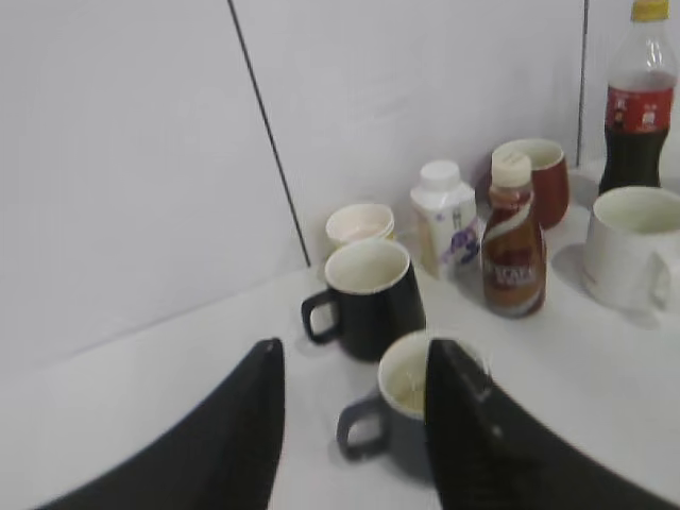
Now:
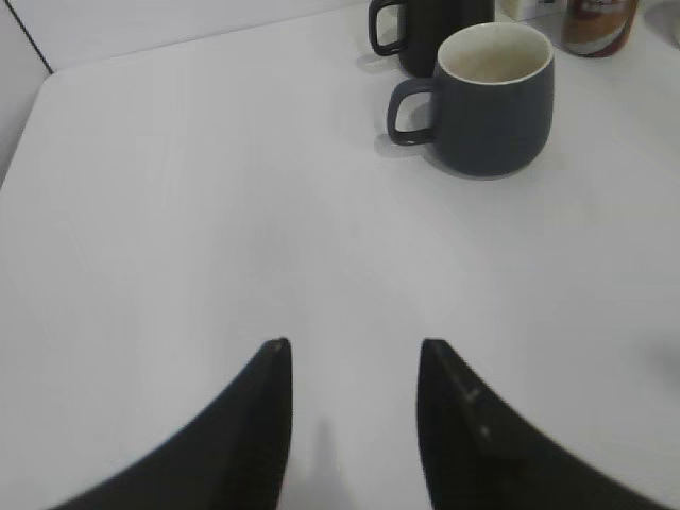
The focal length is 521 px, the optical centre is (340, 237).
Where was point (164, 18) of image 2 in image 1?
[95, 321]
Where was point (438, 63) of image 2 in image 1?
[378, 389]
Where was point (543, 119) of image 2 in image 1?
hidden
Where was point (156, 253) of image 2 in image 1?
out of view
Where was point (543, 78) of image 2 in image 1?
hidden
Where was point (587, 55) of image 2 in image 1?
[507, 316]
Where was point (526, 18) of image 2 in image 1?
[446, 277]
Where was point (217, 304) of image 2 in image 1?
out of view
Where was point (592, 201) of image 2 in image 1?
hidden
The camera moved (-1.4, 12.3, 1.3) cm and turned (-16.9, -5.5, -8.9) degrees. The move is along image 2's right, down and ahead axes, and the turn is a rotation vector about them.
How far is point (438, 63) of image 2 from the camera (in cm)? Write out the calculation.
In image 1: (378, 389)
Lens distortion: small
Without the rotation = (378, 389) rotated by (16.9, 5.5, 8.9) degrees = (415, 240)
Shift in y = 240 - 63 = 177 px
Pixels from centre = 240 - 237 = 3 px
Depth = (focal length × move down - pixels from centre × move ahead) / shift = (521 × 12.3 - 3 × 1.3) / 177 = (6408.3 - 3.9) / 177 = 6404.4 / 177 = 36.2 cm
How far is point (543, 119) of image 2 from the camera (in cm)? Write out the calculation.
In image 1: hidden, so can't triangulate
Estimated depth ≈ 37.3 cm
